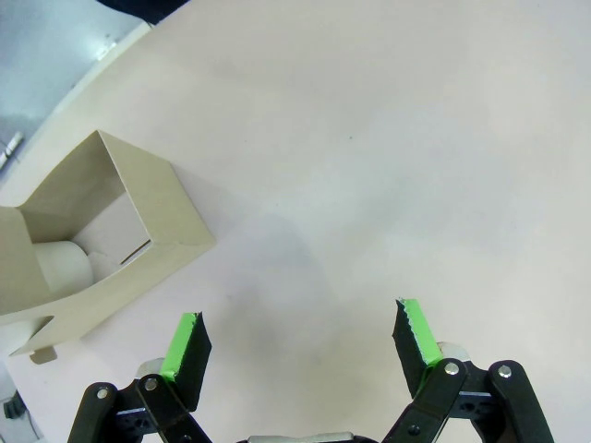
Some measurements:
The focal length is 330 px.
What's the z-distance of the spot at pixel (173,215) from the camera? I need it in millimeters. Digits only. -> 210
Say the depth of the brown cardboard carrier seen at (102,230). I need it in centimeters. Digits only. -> 27.1
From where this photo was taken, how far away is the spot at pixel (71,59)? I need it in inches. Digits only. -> 56.4
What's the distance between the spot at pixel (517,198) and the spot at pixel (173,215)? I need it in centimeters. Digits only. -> 25.6
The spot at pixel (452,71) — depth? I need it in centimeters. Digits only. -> 23.7
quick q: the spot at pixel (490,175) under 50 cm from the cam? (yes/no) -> yes
